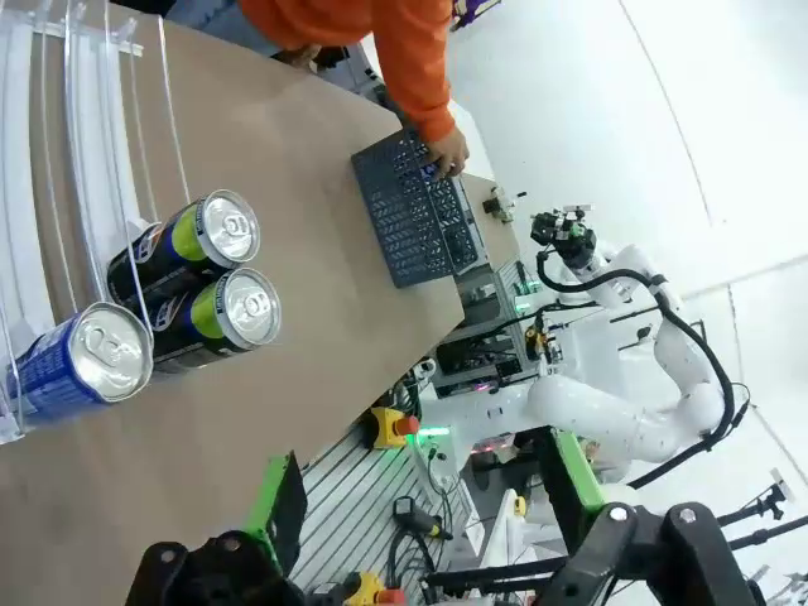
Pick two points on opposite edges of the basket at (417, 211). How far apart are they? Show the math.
Real size ≈ 27.8 cm
Edges: (390, 136), (439, 276)
Apparent size = √((439 − 390)² + (276 − 136)²) = 148 px
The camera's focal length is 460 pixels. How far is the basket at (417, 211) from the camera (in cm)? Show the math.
Depth = focal length × real size ÷ apparent size = 460 × 27.8 ÷ 148 = 86.4 cm
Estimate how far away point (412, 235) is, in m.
0.841
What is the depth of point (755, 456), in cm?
280.7
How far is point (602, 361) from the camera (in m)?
2.428
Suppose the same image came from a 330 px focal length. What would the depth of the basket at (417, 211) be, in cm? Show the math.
Depth = focal length × real size ÷ apparent size = 330 × 27.8 ÷ 148 = 62.0 cm
